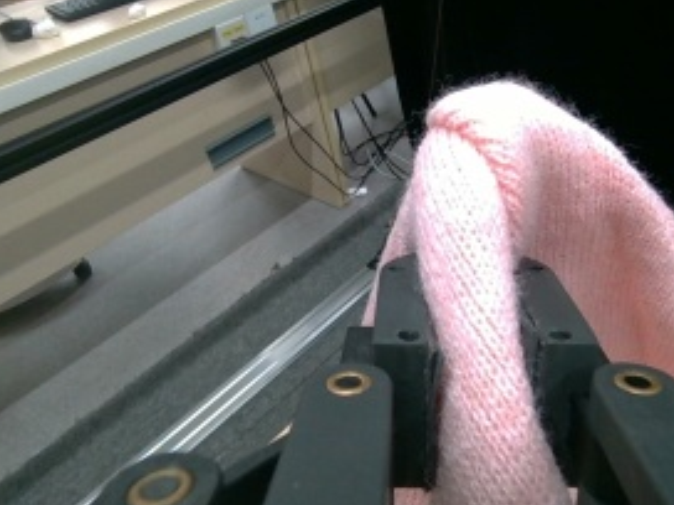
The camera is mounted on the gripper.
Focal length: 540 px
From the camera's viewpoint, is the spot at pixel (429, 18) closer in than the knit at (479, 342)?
nope
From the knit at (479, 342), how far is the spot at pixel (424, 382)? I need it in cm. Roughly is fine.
1 centimeter
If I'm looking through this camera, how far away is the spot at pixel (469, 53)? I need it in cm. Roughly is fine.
139 centimeters
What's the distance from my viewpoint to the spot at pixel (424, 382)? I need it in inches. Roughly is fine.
3 inches
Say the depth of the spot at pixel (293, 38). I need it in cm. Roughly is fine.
106 centimeters
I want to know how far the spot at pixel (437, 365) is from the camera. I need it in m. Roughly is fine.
0.08 meters
